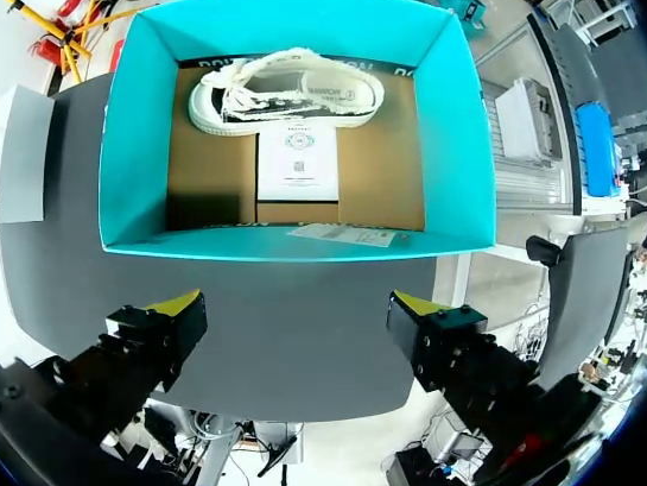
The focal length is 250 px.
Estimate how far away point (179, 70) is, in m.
0.333
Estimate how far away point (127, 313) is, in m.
0.068
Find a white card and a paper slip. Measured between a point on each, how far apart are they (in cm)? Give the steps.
White card: pixel (298, 158), depth ≈ 34.9 cm
Paper slip: pixel (346, 234), depth ≈ 26.2 cm
Difference across the image ≈ 11.1 cm
Depth difference = 34.9 - 26.2 = 8.7 cm
Straight-line distance = √(difference across the image² + depth difference²) = √(11.1² + 8.7²) = 14.1 cm
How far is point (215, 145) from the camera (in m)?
0.343
